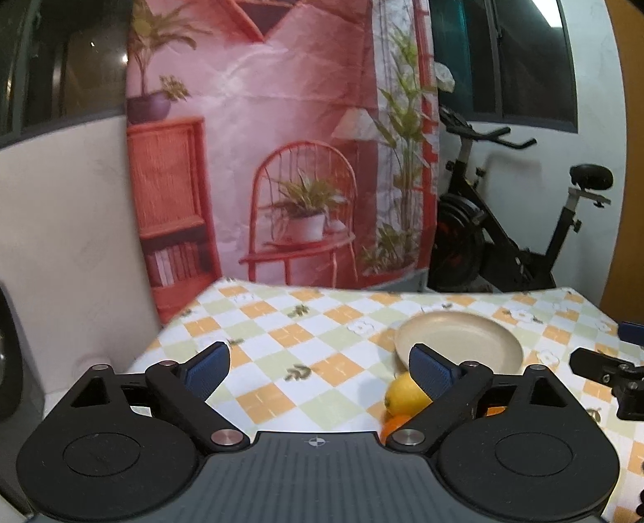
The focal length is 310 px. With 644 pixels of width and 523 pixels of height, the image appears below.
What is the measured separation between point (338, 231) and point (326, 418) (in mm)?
850

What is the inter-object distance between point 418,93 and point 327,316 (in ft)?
3.669

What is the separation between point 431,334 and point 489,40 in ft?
6.212

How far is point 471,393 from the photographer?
0.076 metres

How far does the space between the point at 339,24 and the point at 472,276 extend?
1.279 meters

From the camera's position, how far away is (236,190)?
857 mm

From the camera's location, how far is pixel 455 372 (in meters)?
0.097

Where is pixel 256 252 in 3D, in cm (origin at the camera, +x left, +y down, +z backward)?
(20.5, -2.9, -95.9)

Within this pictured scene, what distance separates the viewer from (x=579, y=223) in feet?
3.021

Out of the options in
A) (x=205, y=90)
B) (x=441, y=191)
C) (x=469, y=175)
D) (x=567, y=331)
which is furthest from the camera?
(x=441, y=191)

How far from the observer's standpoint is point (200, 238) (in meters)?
0.830

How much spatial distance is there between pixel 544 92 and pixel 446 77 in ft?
2.048

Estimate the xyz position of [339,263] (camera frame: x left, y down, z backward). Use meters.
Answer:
(-0.067, 0.007, -1.164)

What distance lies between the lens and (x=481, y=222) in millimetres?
1316

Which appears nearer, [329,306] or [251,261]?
[329,306]

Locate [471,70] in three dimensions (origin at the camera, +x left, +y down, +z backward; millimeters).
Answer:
(-953, -1230, -1526)

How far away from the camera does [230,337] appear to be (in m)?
0.479

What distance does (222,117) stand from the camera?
2.511 ft

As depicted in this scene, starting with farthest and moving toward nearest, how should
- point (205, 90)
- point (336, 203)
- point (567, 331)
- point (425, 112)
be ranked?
point (425, 112) > point (336, 203) > point (205, 90) > point (567, 331)

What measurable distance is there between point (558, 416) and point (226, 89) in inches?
36.62

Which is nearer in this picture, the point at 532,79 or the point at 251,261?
the point at 251,261

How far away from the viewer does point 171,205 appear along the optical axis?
754 millimetres

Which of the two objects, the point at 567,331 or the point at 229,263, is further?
the point at 229,263
